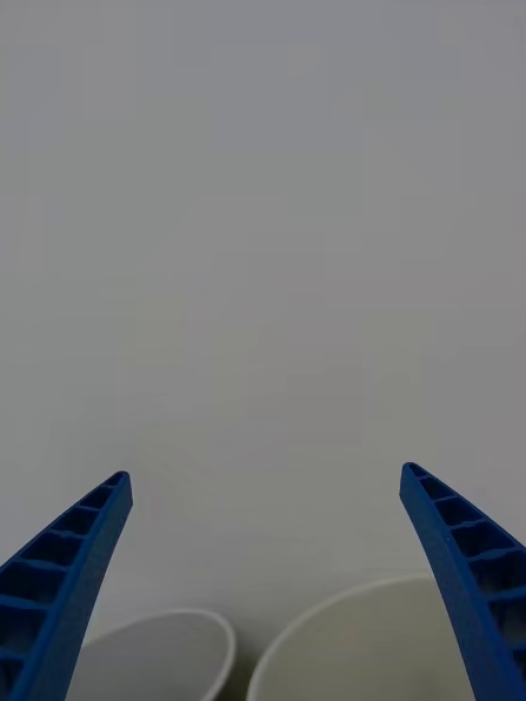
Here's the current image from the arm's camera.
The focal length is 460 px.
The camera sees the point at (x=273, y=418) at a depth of 0.41 meters.
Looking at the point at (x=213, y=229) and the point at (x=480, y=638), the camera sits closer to the point at (x=480, y=638).
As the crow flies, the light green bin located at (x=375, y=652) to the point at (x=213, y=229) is 0.37 meters.
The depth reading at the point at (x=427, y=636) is 0.35 meters.
